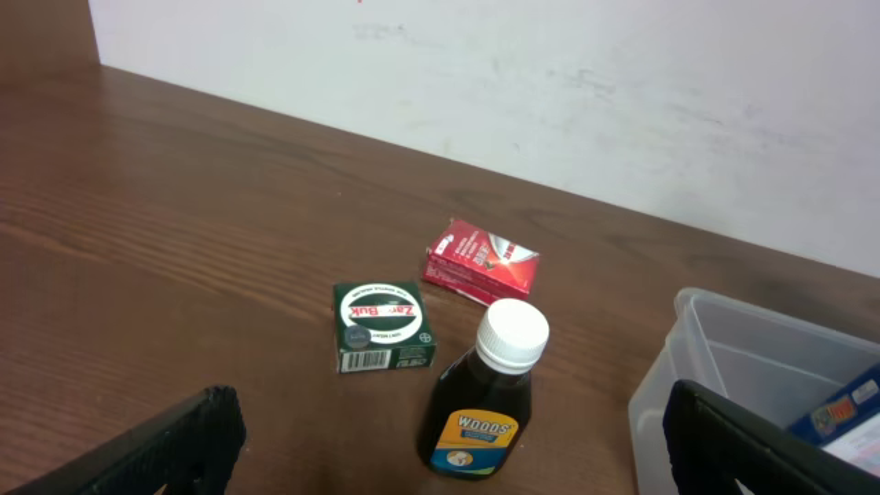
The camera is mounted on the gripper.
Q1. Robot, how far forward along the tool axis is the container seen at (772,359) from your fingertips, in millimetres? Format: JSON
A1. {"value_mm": 178}

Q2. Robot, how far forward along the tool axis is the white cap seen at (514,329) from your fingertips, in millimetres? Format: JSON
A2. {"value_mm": 89}

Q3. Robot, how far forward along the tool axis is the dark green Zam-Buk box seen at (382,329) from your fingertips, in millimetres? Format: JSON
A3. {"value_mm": 169}

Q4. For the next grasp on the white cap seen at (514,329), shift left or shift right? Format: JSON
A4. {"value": "right"}

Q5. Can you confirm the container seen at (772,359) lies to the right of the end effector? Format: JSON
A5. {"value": true}

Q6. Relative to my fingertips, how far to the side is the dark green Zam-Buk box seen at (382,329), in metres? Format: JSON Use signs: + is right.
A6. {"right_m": -0.039}

